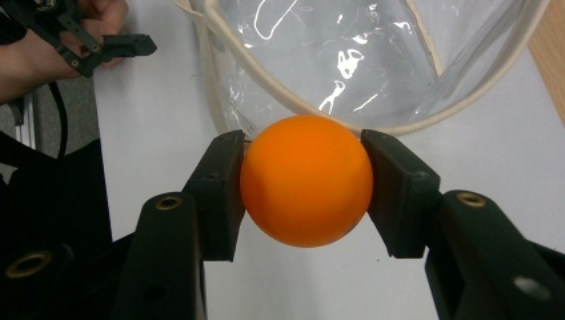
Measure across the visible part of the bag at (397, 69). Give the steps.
Real size ≈ 14.3 cm
Edge pixels: (203, 69), (507, 69)
Size in pixels = 507 - 203 = 304 px
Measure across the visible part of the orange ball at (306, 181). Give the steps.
Real size ≈ 4.3 cm
Edge pixels: (306, 116), (306, 246)
Size in pixels = 246 - 116 = 130 px
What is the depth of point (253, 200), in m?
0.093
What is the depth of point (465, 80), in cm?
30.0
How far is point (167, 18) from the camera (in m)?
0.362
